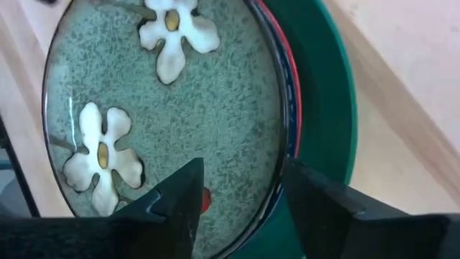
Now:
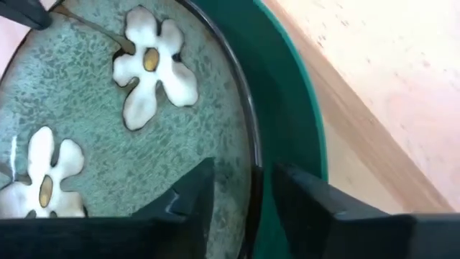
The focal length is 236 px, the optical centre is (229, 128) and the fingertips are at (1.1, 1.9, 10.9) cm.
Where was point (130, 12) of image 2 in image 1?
out of view
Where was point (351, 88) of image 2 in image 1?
[381, 56]
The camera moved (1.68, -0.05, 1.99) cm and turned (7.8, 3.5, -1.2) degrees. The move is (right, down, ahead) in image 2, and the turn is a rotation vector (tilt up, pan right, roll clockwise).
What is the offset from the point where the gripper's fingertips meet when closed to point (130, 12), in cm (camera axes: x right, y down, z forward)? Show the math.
Match in image 1: out of view, so can't triangulate
Depth: about 13.9 cm
Right of the camera = (x - centre x) * depth / focal length = (130 - 229) * 13.9 / 236 = -5.8 cm
Down from the camera = (y - centre y) * depth / focal length = (12 - 128) * 13.9 / 236 = -6.8 cm
From the fingertips = (right, down, depth) - fingertips = (-5.8, -6.8, 13.9) - (1.1, 1.9, 10.9) = (-6.9, -8.7, 3.0) cm
Between the fingers? no
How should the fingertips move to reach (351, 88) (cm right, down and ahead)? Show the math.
Match in image 1: (381, 56)
Lens distortion: small, but the parallax is too slight for a reliable depth
Depth: about 12.3 cm
Right of the camera = (x - centre x) * depth / focal length = (351 - 229) * 12.3 / 236 = 6.4 cm
Down from the camera = (y - centre y) * depth / focal length = (88 - 128) * 12.3 / 236 = -2.1 cm
From the fingertips = (right, down, depth) - fingertips = (6.4, -2.1, 12.3) - (1.1, 1.9, 10.9) = (5.3, -4.0, 1.4) cm
Between the fingers? no
